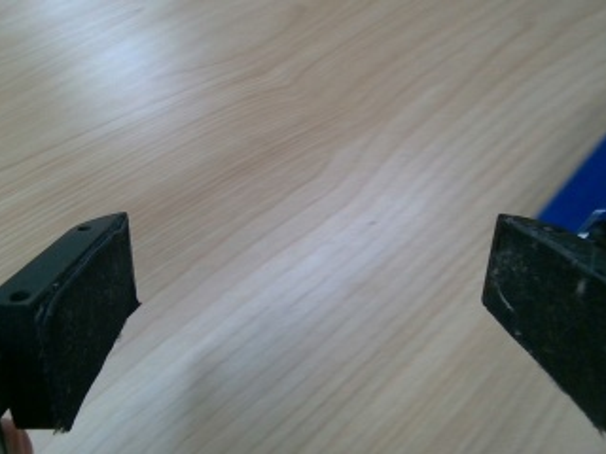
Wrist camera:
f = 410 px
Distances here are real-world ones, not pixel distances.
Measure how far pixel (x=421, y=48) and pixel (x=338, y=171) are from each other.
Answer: Approximately 9.9 cm.
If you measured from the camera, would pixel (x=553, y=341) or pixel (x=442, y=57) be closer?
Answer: Pixel (x=553, y=341).
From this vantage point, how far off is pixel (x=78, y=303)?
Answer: Approximately 7.1 cm.
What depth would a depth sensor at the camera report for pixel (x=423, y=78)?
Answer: Approximately 21.4 cm.
